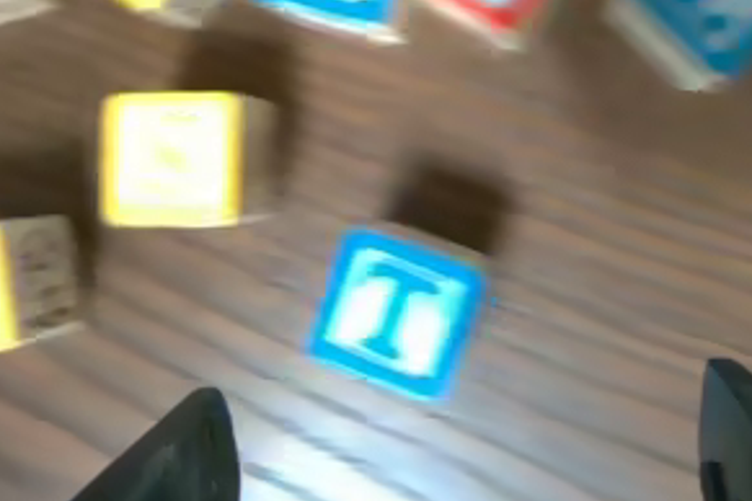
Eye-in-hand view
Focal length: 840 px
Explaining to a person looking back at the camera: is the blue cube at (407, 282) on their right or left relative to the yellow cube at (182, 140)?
left
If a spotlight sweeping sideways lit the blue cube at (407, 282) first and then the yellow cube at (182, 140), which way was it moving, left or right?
left
